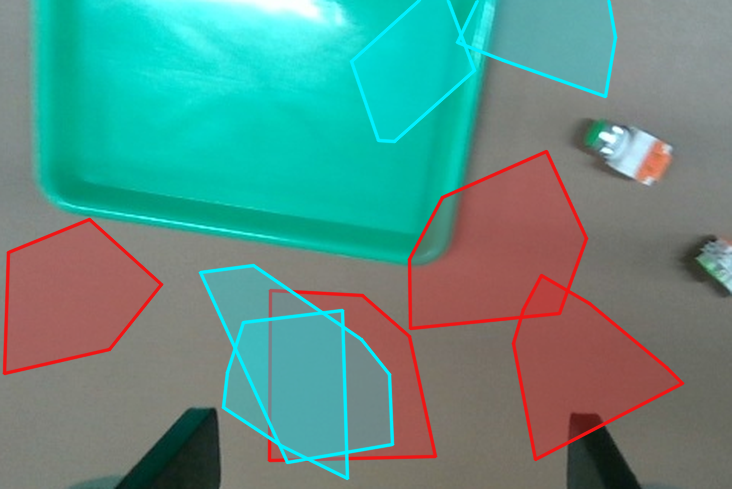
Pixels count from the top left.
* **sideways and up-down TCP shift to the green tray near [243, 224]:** 148 millimeters to the left, then 31 millimeters up.
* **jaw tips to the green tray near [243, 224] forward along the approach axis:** 336 millimeters.
